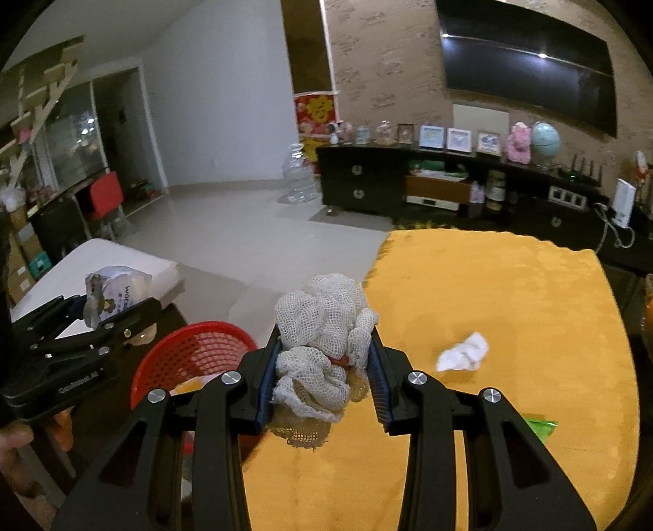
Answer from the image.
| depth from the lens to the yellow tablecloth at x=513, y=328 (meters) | 0.29 |
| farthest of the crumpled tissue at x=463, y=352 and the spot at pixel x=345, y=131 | spot at pixel x=345, y=131 |
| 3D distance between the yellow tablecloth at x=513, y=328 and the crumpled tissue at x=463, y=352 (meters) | 0.12 |
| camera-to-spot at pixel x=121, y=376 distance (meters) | 0.40 |
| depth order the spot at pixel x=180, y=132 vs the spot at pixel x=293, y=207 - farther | spot at pixel x=180, y=132 |
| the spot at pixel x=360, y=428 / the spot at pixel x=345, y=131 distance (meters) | 1.45 |
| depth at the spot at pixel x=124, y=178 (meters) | 3.50 |
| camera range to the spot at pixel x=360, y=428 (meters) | 0.22 |
